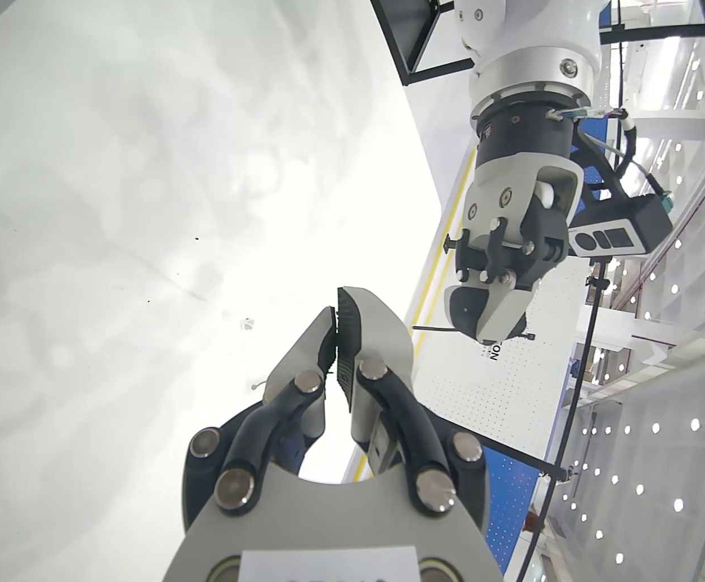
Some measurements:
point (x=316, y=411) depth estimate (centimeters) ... 8.2
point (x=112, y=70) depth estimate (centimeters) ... 15.0
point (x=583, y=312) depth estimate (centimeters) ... 163.8
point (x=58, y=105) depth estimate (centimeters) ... 13.5
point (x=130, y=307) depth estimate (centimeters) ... 18.9
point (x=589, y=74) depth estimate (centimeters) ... 15.6
